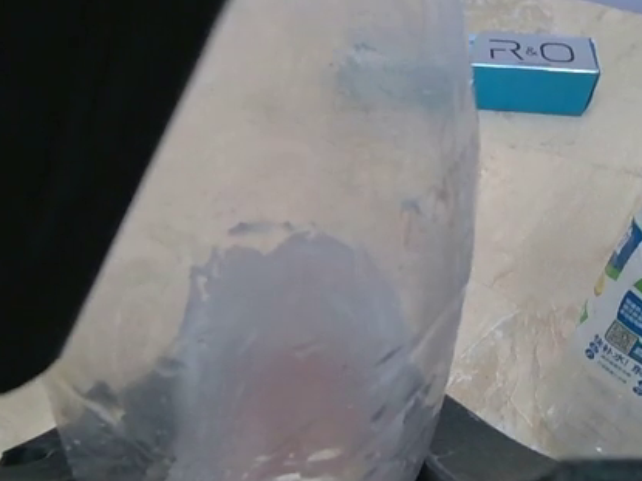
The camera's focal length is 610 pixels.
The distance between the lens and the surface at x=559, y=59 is 43 cm.
